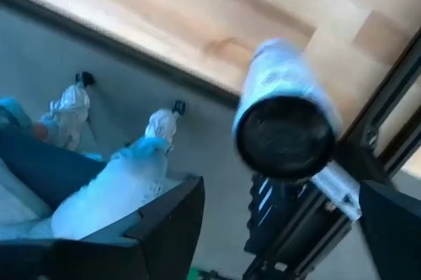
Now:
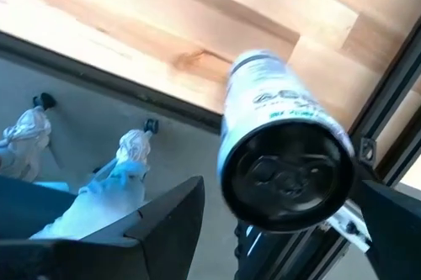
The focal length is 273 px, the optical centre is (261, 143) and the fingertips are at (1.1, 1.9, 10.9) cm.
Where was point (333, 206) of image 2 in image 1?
[319, 165]
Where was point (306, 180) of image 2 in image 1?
[298, 143]
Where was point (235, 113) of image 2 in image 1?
[249, 91]
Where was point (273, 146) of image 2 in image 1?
[275, 113]
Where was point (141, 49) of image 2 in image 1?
[177, 35]
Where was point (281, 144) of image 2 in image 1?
[279, 113]
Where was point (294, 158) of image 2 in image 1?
[289, 125]
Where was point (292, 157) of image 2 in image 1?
[288, 125]
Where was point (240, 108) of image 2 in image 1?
[253, 87]
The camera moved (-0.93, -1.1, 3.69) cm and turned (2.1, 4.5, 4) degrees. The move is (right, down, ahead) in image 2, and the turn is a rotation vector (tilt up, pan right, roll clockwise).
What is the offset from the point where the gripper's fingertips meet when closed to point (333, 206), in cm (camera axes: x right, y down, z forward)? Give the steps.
Match in image 1: (319, 165)
Lens distortion: small
Without the rotation = (319, 165) rotated by (-2.1, -4.5, -4) degrees = (299, 171)
Parallax in y = 171 - 206 = -35 px
Pixels from centre = 171 - 143 = 28 px
Depth = (focal length * move down - pixels from centre * move ahead) / parallax = (273 * (-1.1) - 28 * 3.69) / (-35) = (-300.3 - 103.32) / (-35) = -403.62 / (-35) = 11.5 cm
Right of the camera = (x - centre x) * depth / focal length = (333 - 261) * 11.5 / 273 = 3.0 cm
Down from the camera = (y - centre y) * depth / focal length = (206 - 143) * 11.5 / 273 = 2.7 cm
From the fingertips = (right, down, depth) - fingertips = (3.0, 2.7, 11.5) - (1.1, 1.9, 10.9) = (1.9, 0.8, 0.6) cm
Between the fingers? yes
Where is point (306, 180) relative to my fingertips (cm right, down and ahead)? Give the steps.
Match in image 1: (298, 143)
Lens distortion: small
Without the rotation = (298, 143) rotated by (-2.1, -4.5, -4) degrees = (277, 151)
Parallax in x = 277 - 306 = -29 px
Pixels from centre = 277 - 261 = 16 px
Depth = (focal length * move right - pixels from centre * move ahead) / parallax = (273 * (-0.93) - 16 * 3.69) / (-29) = (-253.89 - 59.04) / (-29) = -312.93 / (-29) = 10.8 cm
Right of the camera = (x - centre x) * depth / focal length = (306 - 261) * 10.8 / 273 = 1.8 cm
Down from the camera = (y - centre y) * depth / focal length = (180 - 143) * 10.8 / 273 = 1.5 cm
From the fingertips = (right, down, depth) - fingertips = (1.8, 1.5, 10.8) - (1.1, 1.9, 10.9) = (0.7, -0.4, -0.1) cm
Between the fingers? yes
